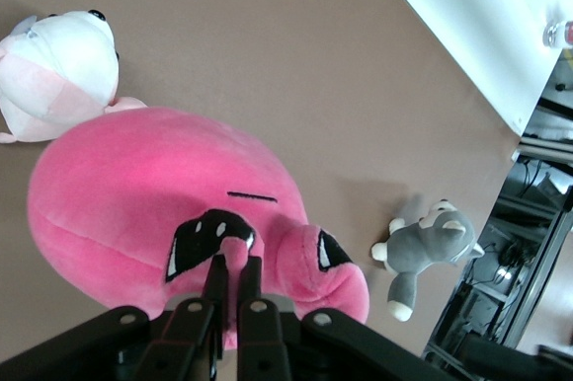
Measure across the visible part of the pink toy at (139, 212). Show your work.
Real size ≈ 14.9 cm
Edge pixels: (27, 210), (305, 215)
Size in the image = √((305 − 27)² + (215 − 210)²) = 278 px
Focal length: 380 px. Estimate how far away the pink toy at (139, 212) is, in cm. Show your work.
Depth = focal length × real size ÷ size in the image = 380 × 14.9 ÷ 278 = 20.4 cm
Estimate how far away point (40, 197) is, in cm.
20.0
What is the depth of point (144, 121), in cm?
22.2
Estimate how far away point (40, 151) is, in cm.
47.2
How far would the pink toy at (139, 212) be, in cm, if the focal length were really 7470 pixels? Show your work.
Depth = focal length × real size ÷ size in the image = 7470 × 14.9 ÷ 278 = 400.4 cm
